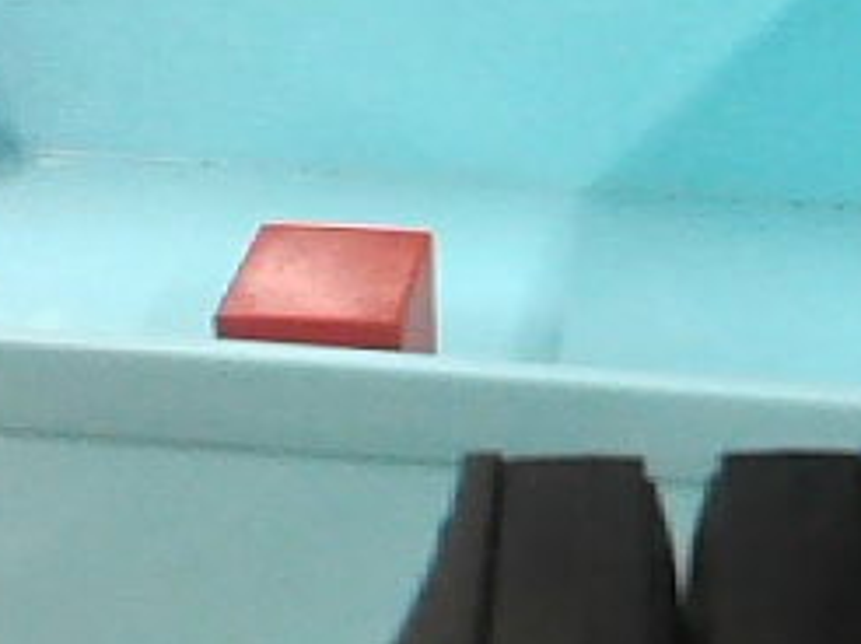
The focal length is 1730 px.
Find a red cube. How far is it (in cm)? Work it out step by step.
Pixel: (313, 281)
Endpoints: (234, 280), (433, 291)
Size in pixels = sqrt((433 - 234)^2 + (291 - 280)^2) = 199 px
True size: about 3.5 cm
Depth = focal length * true size / size in pixels = 1730 * 3.5 / 199 = 30.4 cm
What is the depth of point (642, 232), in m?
0.419
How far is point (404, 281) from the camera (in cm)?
31.0
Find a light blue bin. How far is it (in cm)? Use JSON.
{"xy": [719, 96], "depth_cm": 42.3}
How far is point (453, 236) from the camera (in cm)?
41.3
